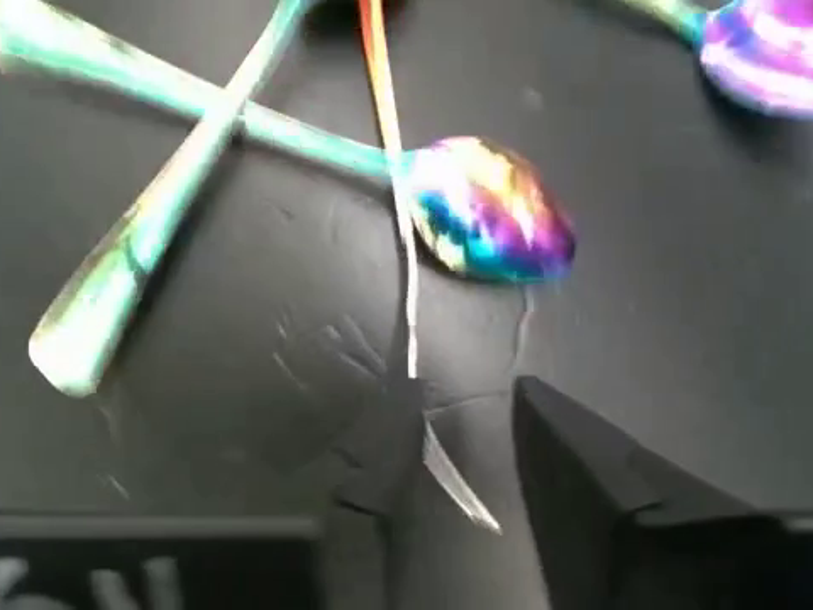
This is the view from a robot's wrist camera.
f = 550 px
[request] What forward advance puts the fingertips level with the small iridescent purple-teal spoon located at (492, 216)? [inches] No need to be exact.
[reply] 2 inches along the approach axis.
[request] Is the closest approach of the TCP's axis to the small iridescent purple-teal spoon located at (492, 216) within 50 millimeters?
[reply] Yes
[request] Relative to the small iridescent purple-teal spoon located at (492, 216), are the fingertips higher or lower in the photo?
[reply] The fingertips are lower in the photo.
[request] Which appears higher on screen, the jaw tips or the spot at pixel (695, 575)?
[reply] In the picture, the jaw tips appear higher than the spot at pixel (695, 575).
